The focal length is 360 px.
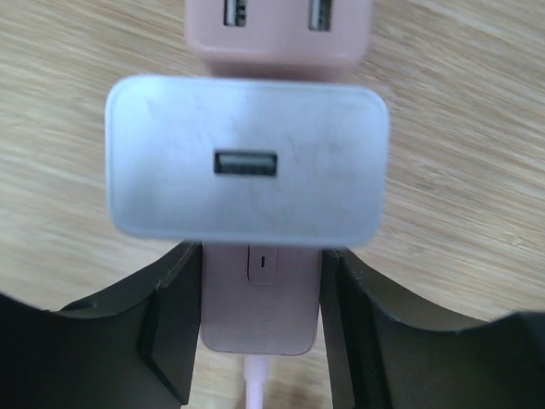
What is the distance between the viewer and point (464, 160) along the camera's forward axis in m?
0.17

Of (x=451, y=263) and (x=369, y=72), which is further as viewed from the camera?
(x=451, y=263)

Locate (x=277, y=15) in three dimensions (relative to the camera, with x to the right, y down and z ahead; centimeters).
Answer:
(0.1, -3.8, 7.2)

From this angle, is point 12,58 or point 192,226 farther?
point 12,58

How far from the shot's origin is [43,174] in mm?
163

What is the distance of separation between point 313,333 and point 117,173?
8.8 centimetres

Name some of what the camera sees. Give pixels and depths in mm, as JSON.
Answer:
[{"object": "strip", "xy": [260, 307], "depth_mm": 126}, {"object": "white plug", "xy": [246, 159], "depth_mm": 72}]

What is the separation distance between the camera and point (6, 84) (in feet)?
0.50

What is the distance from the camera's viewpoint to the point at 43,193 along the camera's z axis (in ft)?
0.54

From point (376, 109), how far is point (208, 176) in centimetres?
3.6

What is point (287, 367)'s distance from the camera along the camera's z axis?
0.20 meters

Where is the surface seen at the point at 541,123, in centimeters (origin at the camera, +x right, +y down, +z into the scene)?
(12.7, -3.8, 17.0)

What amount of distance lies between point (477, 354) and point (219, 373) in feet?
0.60

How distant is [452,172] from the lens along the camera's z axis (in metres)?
0.17

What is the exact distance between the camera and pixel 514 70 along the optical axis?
162 millimetres

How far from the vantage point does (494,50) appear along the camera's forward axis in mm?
159

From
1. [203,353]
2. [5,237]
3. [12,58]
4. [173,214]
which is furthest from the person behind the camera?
[203,353]

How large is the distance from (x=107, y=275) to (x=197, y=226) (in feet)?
0.42
